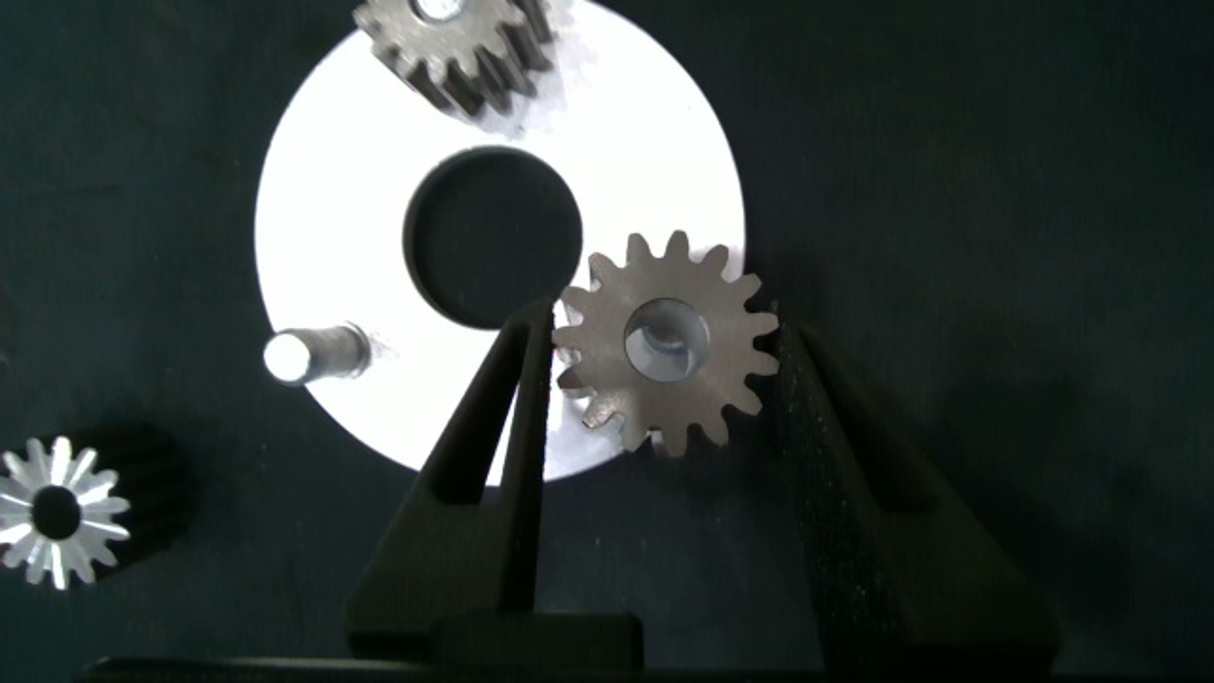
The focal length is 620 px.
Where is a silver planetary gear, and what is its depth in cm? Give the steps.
Position in the image: (458, 46)
Endpoints: (378, 57), (547, 57)
Span in the image = 547 - 378 = 169 px
Actual span ≈ 4.1 cm
Distance from the camera = focal length * actual span / span in the image = 620 * 4.1 / 169 = 15.0 cm
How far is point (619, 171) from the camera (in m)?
0.164
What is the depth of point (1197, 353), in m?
0.166
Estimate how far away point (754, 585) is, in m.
0.177
